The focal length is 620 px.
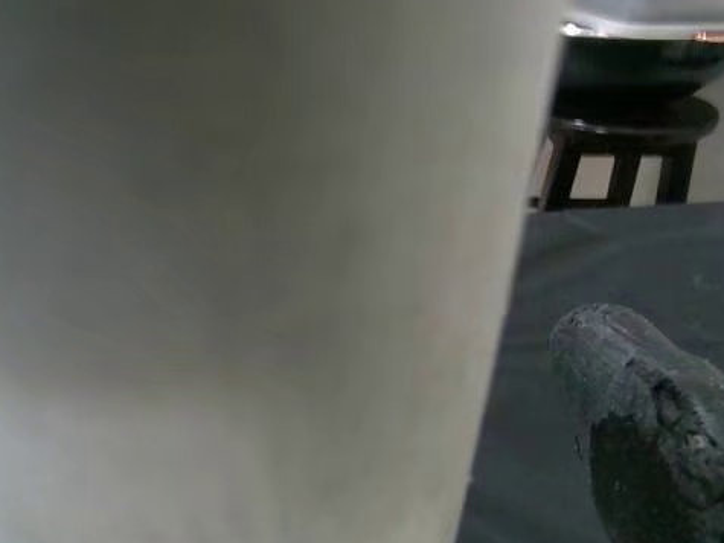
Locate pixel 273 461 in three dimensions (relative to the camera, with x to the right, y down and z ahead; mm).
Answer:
(-8, 18, 56)

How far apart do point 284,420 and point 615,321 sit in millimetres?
57

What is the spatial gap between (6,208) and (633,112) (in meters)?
0.989

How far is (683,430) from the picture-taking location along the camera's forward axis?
0.069 metres

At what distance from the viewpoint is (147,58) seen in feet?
0.134

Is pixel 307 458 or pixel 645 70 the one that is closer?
pixel 307 458

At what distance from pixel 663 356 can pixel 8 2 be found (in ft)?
0.256

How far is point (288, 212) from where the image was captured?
0.154 ft

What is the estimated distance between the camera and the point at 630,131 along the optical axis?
35.31 inches

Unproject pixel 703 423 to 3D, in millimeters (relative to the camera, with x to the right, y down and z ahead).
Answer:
(36, 16, 68)

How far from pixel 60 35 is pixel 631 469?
7.3 cm

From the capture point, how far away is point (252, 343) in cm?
5.1

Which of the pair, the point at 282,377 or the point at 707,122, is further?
the point at 707,122

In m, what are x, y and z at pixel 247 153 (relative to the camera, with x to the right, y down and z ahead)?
(-0.008, -0.009, 0.045)

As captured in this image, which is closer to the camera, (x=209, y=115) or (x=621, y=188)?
(x=209, y=115)

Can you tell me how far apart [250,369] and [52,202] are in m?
0.021

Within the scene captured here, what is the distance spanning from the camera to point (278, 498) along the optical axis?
58 mm

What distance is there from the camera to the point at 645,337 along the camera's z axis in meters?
0.085

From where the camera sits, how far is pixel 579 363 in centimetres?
8.7

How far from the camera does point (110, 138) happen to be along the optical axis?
0.138ft

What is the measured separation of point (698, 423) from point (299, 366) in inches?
1.76
